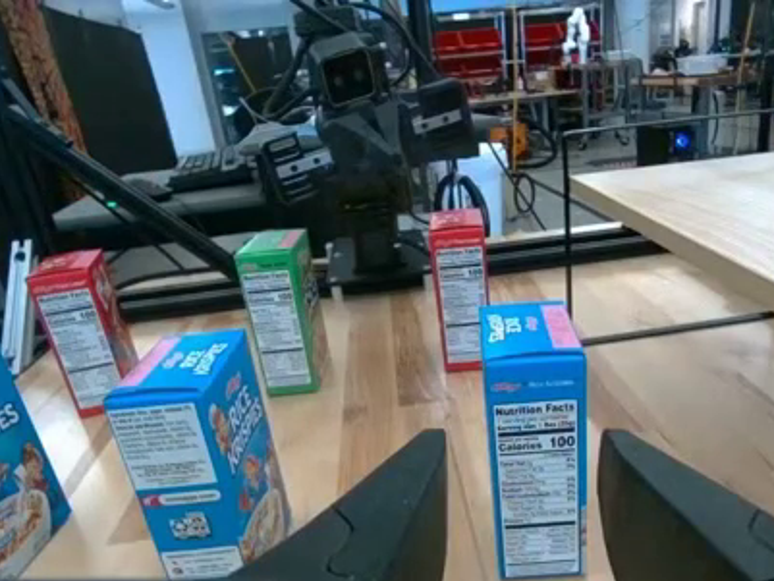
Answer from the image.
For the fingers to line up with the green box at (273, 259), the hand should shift 15.9 centimetres to the left.
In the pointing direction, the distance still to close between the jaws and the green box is 37.3 centimetres.
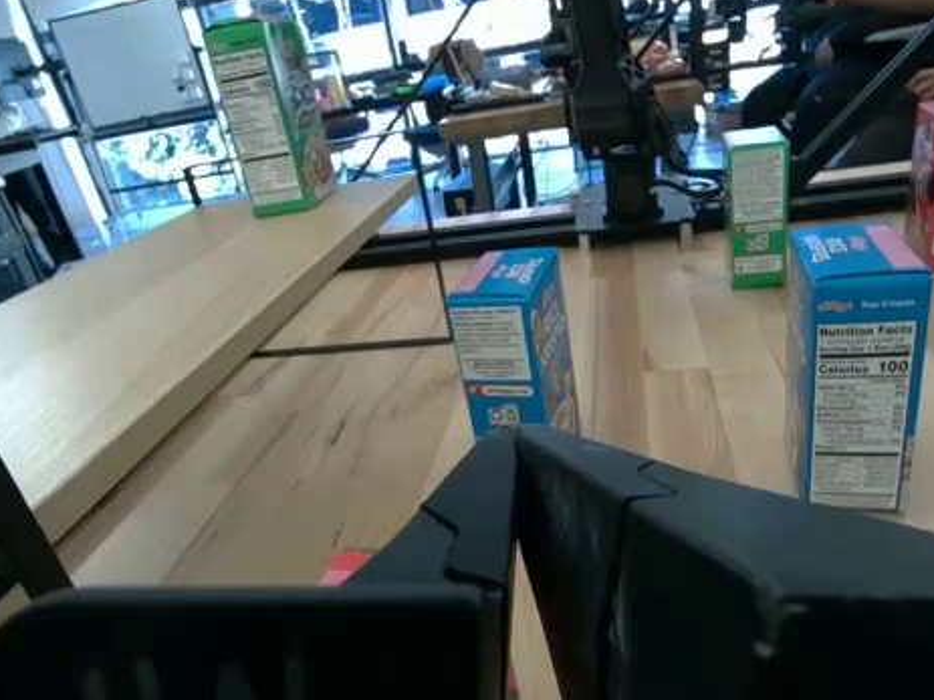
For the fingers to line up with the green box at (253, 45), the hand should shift 13.6 centimetres to the left.
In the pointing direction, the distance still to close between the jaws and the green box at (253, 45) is 35.2 centimetres.
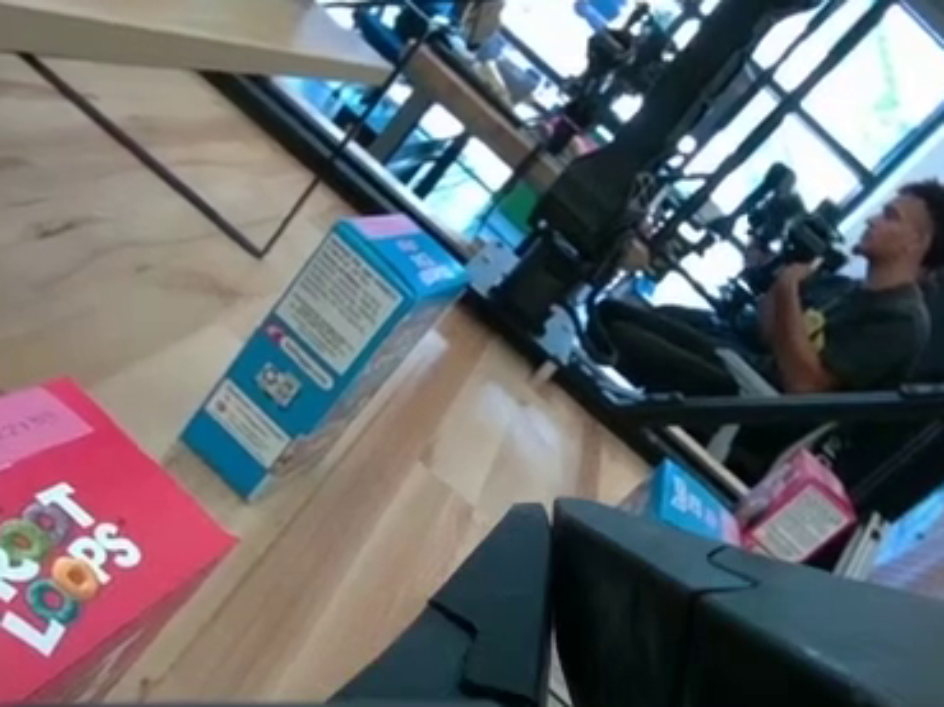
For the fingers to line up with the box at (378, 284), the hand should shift 4.5 centimetres to the left.
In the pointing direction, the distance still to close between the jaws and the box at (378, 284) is 20.7 centimetres.
